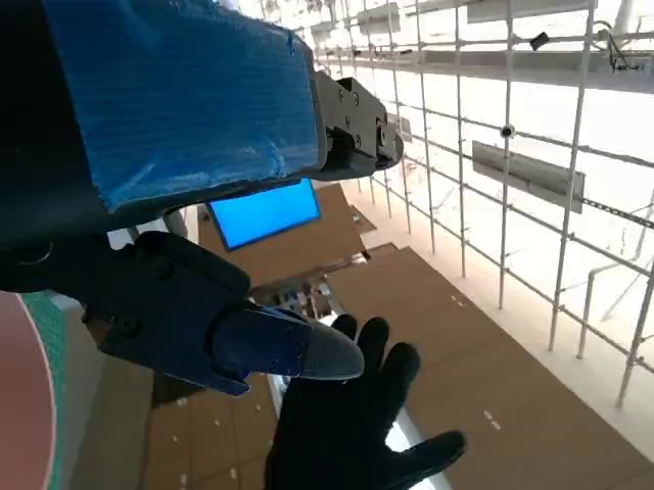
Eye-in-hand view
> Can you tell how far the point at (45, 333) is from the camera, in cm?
46.3
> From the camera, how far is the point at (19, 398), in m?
0.270
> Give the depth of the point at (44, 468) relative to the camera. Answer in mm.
254
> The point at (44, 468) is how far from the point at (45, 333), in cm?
25.9
